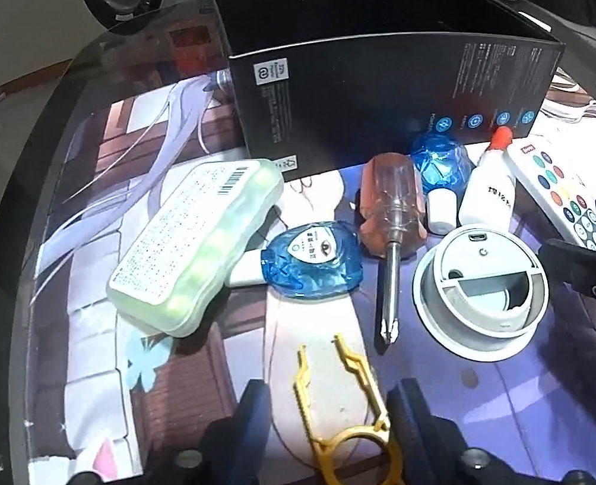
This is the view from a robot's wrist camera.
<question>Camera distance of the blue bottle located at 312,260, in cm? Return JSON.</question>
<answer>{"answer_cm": 13.6}</answer>
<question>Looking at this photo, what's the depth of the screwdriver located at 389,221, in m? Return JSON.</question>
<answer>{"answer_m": 0.136}</answer>
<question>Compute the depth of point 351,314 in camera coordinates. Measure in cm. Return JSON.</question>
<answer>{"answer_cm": 14.0}</answer>
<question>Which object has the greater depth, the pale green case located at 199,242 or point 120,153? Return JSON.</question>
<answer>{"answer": "point 120,153"}</answer>
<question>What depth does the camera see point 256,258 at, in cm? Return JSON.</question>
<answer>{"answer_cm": 14.3}</answer>
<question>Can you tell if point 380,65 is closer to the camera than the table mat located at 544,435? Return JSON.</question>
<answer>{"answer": false}</answer>
